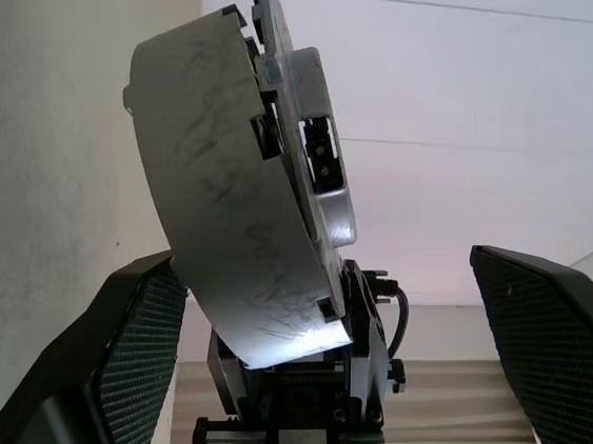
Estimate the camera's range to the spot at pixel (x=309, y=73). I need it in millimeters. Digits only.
86
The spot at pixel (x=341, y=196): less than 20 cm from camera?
Yep
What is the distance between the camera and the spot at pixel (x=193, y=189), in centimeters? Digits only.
7.3
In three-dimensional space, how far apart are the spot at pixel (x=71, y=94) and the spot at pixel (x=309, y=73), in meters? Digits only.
0.181
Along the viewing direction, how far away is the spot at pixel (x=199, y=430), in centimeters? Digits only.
16.7
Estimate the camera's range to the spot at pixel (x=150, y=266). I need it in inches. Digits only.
3.0
